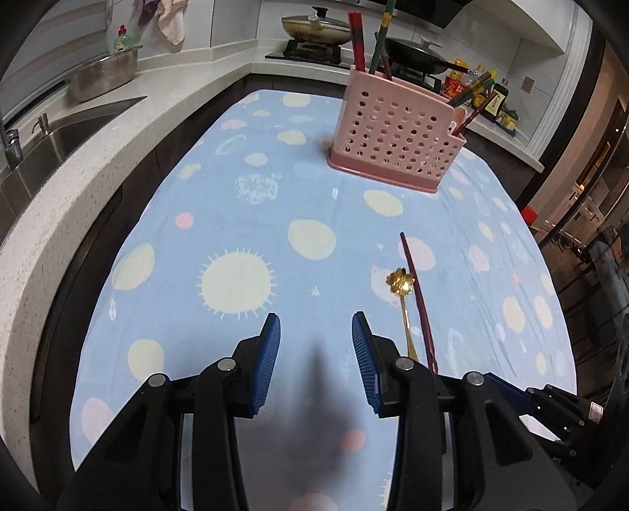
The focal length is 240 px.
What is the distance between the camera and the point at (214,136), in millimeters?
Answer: 326
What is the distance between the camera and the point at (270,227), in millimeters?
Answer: 238
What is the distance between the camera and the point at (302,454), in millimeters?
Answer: 125
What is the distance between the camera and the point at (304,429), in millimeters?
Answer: 137
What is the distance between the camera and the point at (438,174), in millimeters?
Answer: 328
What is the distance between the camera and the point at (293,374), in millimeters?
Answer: 162
